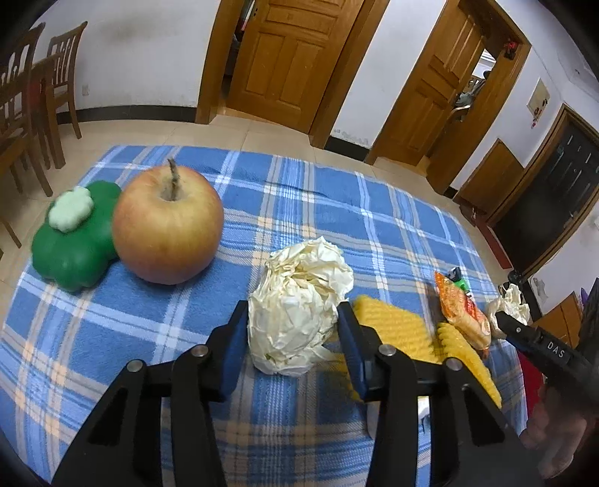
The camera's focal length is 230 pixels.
Does the white paper at (306, 278) fit in 28 millimetres of space side to side? Answer yes or no. -> no
What distance separates the orange snack wrapper at (458, 308) from the camera (millimeters)? -> 163
